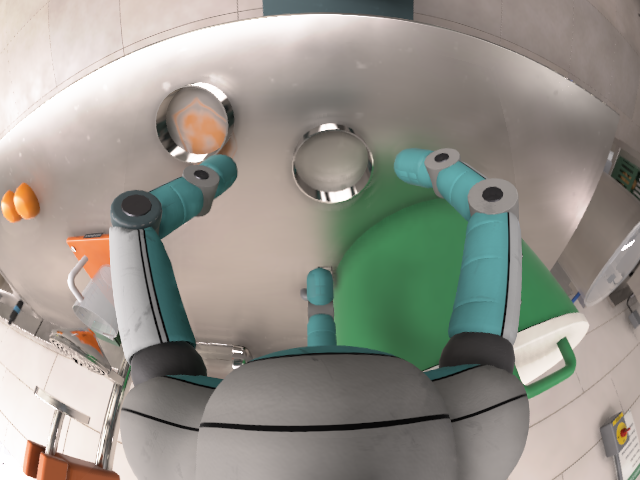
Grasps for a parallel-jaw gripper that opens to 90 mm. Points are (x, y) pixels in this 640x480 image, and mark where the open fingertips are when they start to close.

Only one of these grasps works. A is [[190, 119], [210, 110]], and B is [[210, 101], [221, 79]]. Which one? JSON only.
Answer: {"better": "B", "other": "misses"}

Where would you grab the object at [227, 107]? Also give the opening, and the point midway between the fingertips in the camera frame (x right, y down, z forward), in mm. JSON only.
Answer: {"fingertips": [[217, 110], [239, 99]], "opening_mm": 26, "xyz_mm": [-91, -134, 215]}

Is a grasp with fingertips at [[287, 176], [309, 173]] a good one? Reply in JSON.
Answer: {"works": true}

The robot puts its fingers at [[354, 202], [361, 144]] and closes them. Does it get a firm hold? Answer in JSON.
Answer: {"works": false, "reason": "blocked"}

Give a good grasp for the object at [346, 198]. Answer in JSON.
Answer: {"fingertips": [[332, 209], [333, 177]]}

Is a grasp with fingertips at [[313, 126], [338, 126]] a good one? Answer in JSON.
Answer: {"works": false, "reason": "too_narrow"}

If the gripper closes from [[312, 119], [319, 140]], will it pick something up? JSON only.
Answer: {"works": true}

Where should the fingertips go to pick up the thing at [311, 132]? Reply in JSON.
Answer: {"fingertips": [[323, 114], [327, 137]]}

